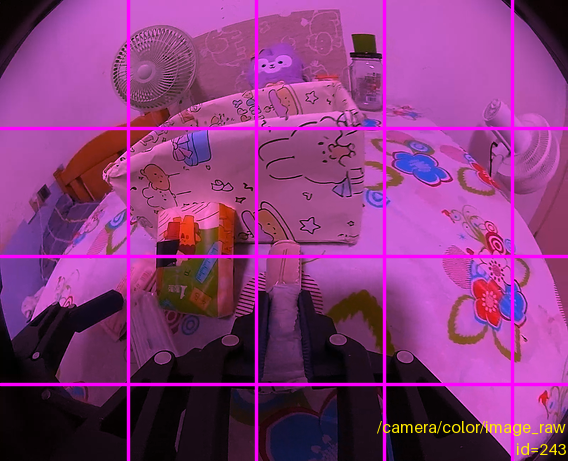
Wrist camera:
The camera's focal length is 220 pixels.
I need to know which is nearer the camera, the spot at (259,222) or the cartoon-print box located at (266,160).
the cartoon-print box located at (266,160)
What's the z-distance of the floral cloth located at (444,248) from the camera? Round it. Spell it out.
five inches
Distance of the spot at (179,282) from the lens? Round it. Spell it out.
five inches
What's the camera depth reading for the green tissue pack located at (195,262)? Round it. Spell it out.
five inches
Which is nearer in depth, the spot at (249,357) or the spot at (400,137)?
the spot at (249,357)
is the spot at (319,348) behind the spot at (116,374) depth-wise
no
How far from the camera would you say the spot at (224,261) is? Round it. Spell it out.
five inches
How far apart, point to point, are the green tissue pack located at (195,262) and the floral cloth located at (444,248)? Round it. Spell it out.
seven inches
